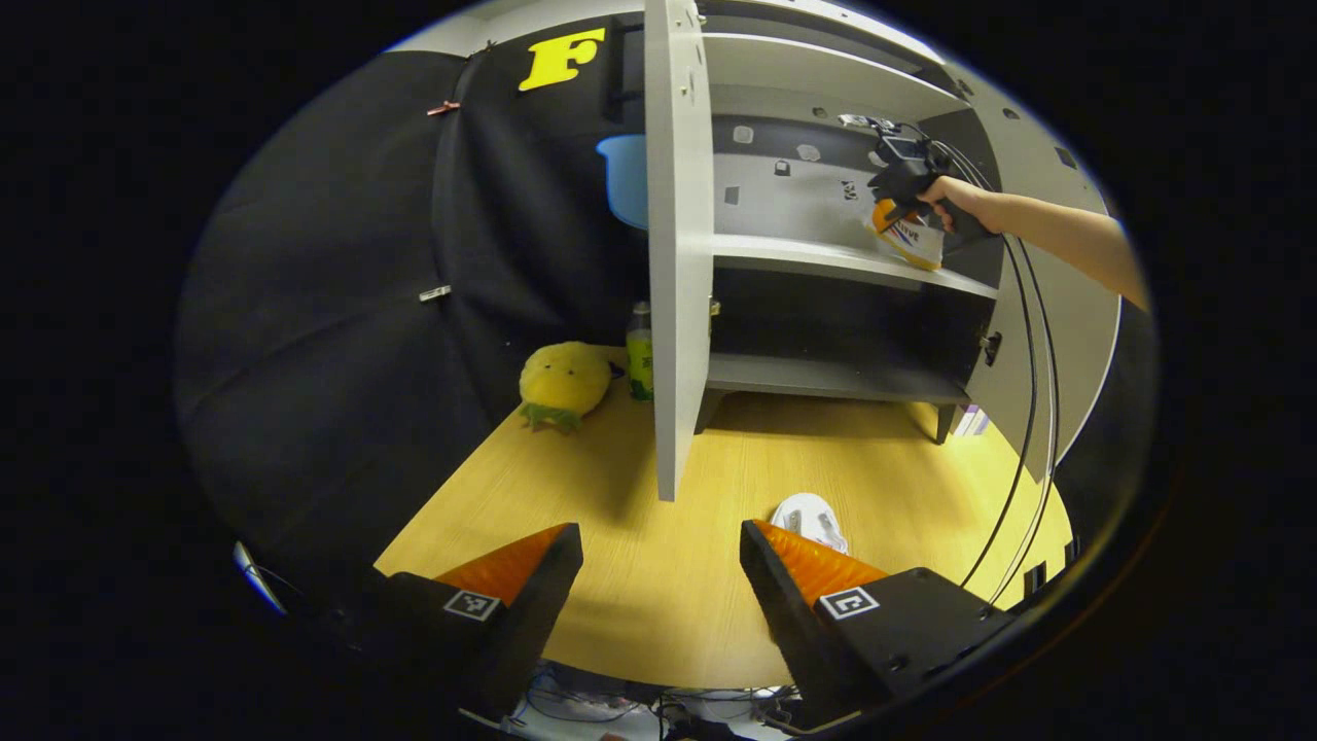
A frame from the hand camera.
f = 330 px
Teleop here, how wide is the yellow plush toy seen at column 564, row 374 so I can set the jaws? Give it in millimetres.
Just about 158 millimetres.
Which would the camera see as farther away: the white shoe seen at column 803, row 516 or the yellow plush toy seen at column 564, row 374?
That would be the yellow plush toy.
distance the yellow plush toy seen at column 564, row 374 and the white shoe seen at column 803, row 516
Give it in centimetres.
Best guess: 43.8 centimetres.
